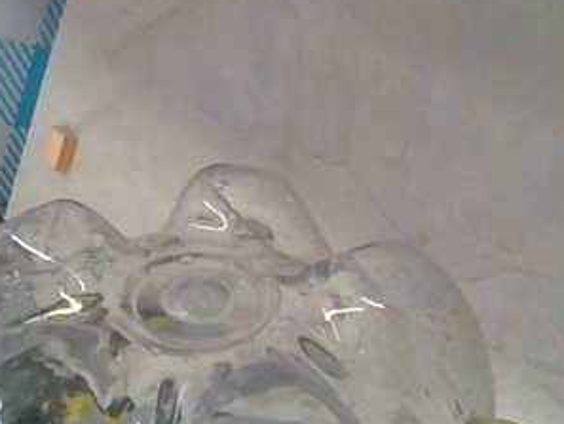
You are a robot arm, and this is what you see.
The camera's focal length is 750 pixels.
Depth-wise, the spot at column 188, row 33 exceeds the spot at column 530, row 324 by 18.0 cm.
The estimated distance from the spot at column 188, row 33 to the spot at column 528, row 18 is 24.8 cm.
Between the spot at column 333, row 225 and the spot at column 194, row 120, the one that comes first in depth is the spot at column 333, row 225.
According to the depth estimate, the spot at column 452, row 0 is 36.5 cm from the camera.
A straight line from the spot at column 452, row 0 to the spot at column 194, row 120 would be 20.0 cm long.
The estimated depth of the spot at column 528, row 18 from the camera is 33.7 cm.
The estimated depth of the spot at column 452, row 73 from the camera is 36.3 cm.
